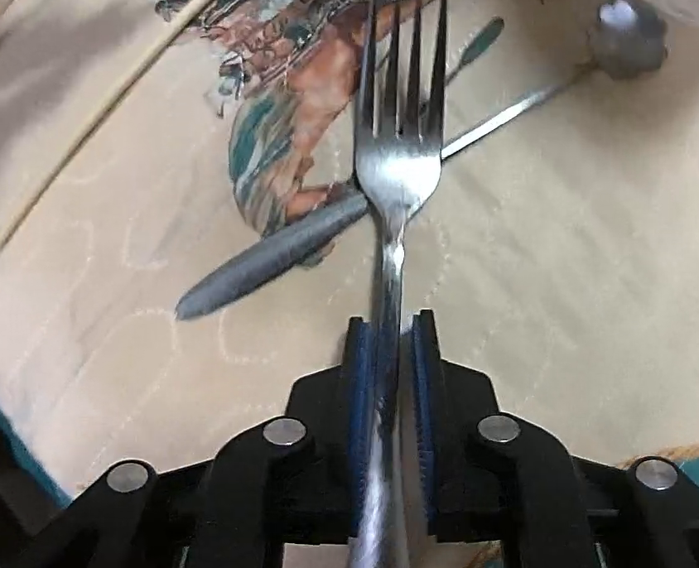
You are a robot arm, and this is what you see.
The camera sees the steel fork seen at <398, 124> at a depth of 13 cm.
Straight-line distance, the steel fork seen at <398, 124> to the small spoon seen at <629, 38>: 8 cm.
The real-world distance between the spot at <399, 112> and the spot at <155, 441> is approximately 11 cm.
Looking through the camera, the small spoon seen at <629, 38> is about 13 cm away.
The z-distance from the camera to the spot at <470, 137> is 13 cm.
